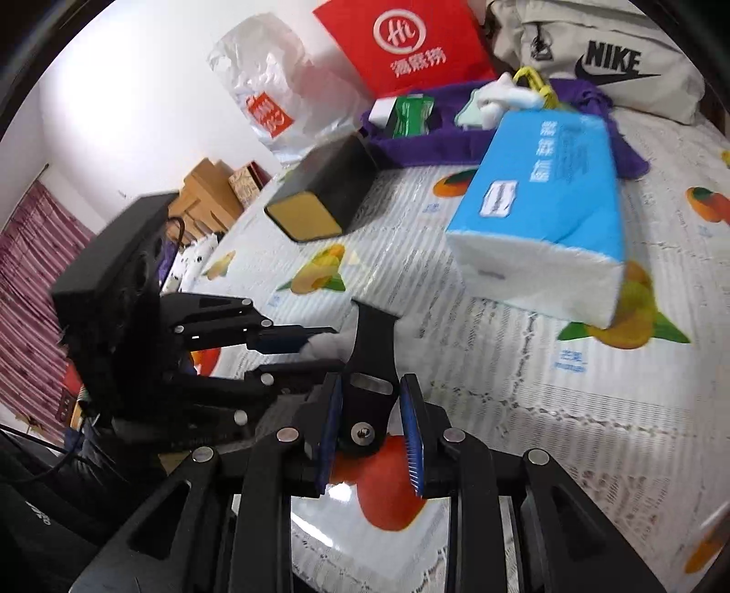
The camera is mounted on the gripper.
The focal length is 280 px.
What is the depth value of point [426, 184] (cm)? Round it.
26 cm
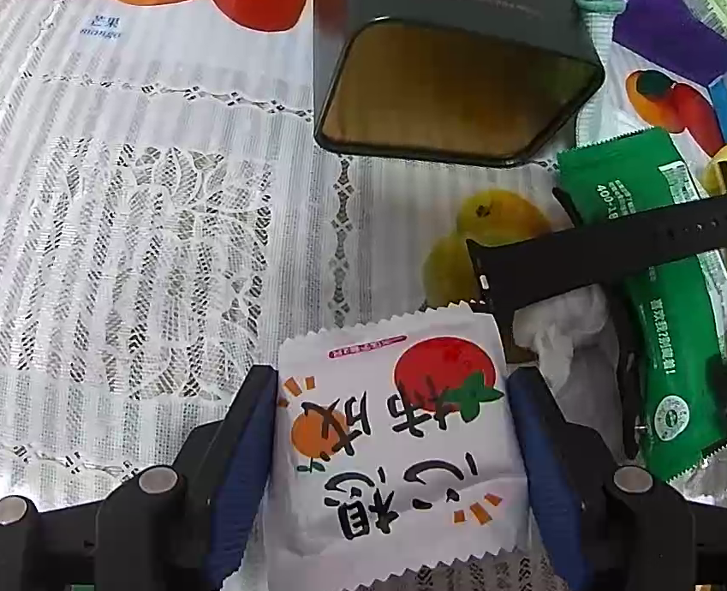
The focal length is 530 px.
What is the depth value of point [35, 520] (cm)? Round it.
7 cm
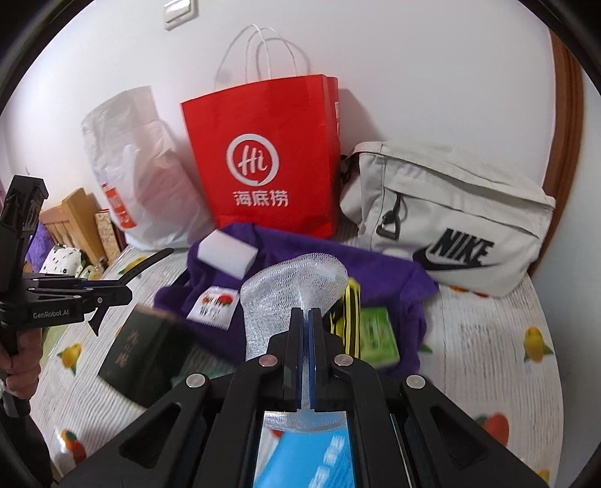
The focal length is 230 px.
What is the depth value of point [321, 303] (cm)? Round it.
13 cm
